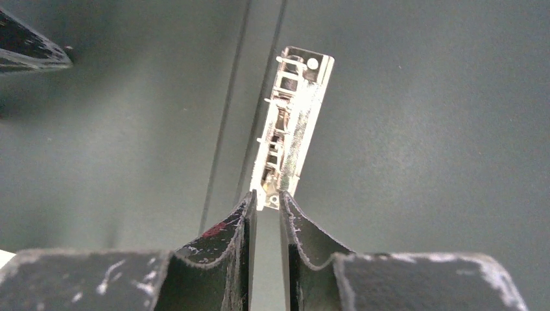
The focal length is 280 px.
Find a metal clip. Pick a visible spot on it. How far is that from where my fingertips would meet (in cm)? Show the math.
Where the fingertips would meet: pixel (267, 196), depth: about 14.9 cm
Metal clip: pixel (304, 69), depth: about 16.3 cm
Forward = object depth - fingertip depth = 16.3 - 14.9 = 1.4 cm
Right of the fingertips: about 2.1 cm
Down from the fingertips: about -7.2 cm
Straight-line distance = sqrt(forward^2 + right^2 + down^2) = sqrt(1.4^2 + 2.1^2 + (-7.2)^2) = 7.6 cm
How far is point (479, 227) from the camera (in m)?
0.178
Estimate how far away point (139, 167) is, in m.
0.192
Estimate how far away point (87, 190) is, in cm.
20.1
